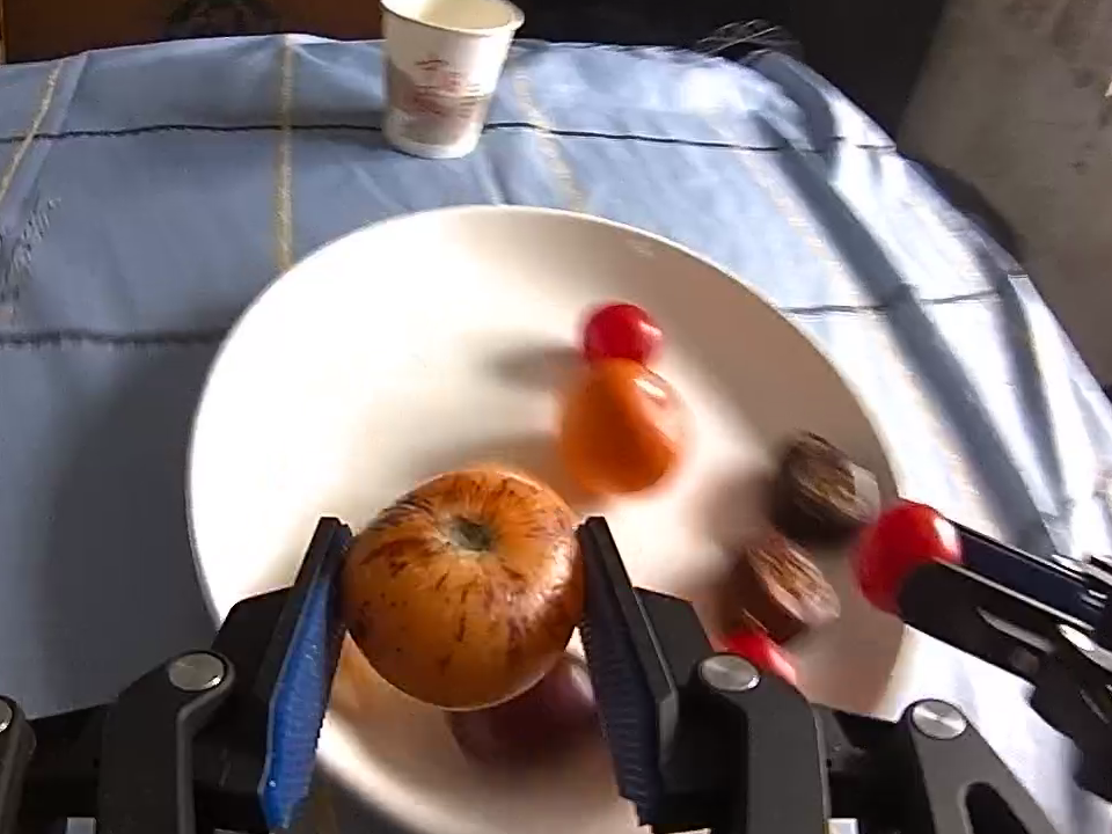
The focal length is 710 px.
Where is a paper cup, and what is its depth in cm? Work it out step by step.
Position in the image: (445, 79)
Endpoints: (383, 70), (502, 70)
Apparent size = 502 - 383 = 119 px
True size: about 6.2 cm
Distance from the camera = focal length * true size / apparent size = 710 * 6.2 / 119 = 37.0 cm
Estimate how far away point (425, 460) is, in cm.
24.3
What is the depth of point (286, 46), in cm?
43.5
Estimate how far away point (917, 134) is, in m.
1.364
